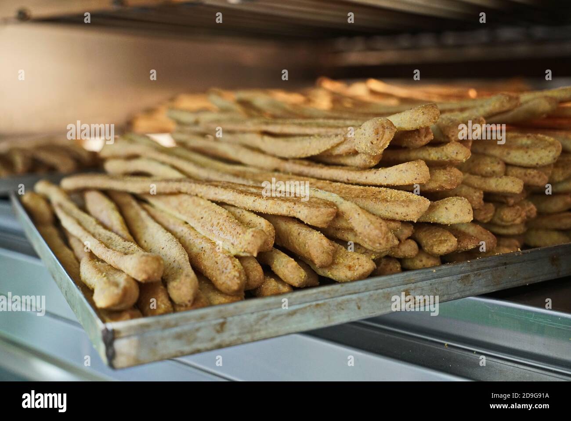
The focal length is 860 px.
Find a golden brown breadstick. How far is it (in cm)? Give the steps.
Pixel: (347, 192)
Endpoints: (171, 150), (424, 210)
Span in the image = √((424 - 171)² + (210 - 150)²) = 260 px
Real span ≈ 17.8 cm
Depth = focal length · real span / span in the image = 860 · 17.8 / 260 = 58.9 cm
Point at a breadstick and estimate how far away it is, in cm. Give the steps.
Pixel: (211, 192)
Endpoints: (66, 178), (335, 210)
Span in the image = √((335 - 66)² + (210 - 178)²) = 271 px
Real span ≈ 19.2 cm
Depth = focal length · real span / span in the image = 860 · 19.2 / 271 = 60.9 cm
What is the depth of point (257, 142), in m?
0.706
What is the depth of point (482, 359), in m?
0.608
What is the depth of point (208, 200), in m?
0.616
